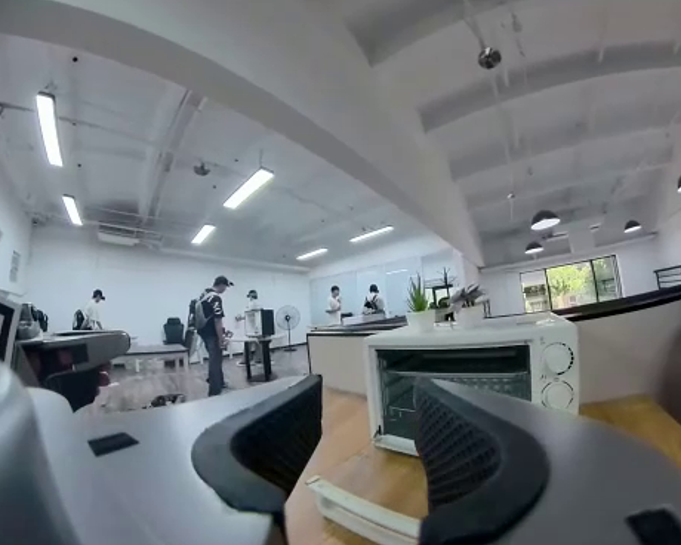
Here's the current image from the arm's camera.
[request] distance from camera to the oven @ (472, 379)?
[reply] 0.37 m.
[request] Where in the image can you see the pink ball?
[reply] This image doesn't seem to have a pink ball in it.
